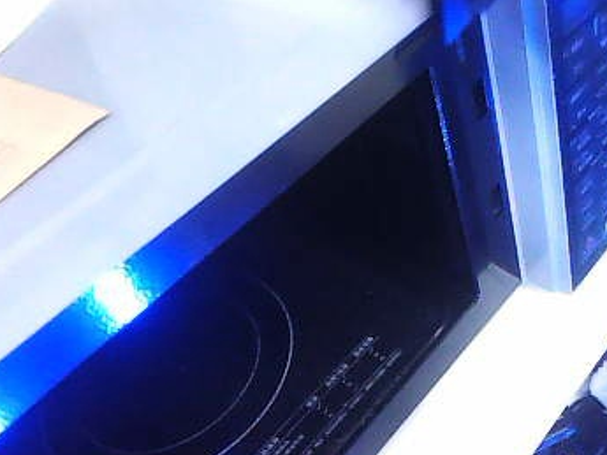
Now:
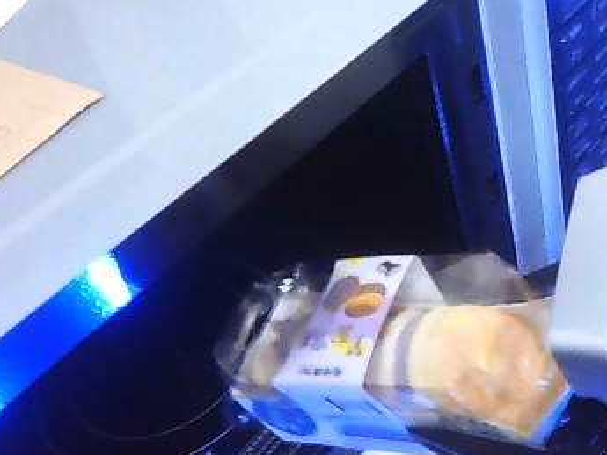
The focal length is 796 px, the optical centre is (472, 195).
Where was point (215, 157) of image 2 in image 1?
[220, 173]
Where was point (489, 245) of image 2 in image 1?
[492, 258]
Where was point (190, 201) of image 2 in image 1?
[196, 216]
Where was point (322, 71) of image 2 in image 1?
[326, 87]
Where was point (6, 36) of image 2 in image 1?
[13, 53]
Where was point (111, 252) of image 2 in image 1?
[117, 267]
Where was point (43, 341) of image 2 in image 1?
[49, 357]
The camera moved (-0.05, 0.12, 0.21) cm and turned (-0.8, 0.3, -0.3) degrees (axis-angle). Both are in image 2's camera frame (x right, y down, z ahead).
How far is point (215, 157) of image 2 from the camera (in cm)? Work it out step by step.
Match in image 1: (220, 173)
Lens distortion: small
Corrected for the turn = (220, 173) rotated by (0.8, -0.3, 0.3) degrees = (215, 160)
Parallax in y = 160 - 157 = 3 px, too small to triangulate
Depth by eye ≈ 30.4 cm
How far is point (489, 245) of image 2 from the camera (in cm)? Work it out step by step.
Match in image 1: (492, 258)
Lens distortion: small
Corrected for the turn = (492, 258) rotated by (0.8, -0.3, 0.3) degrees = (488, 247)
Parallax in y = 247 - 245 = 2 px, too small to triangulate
Depth by eye ≈ 51.8 cm
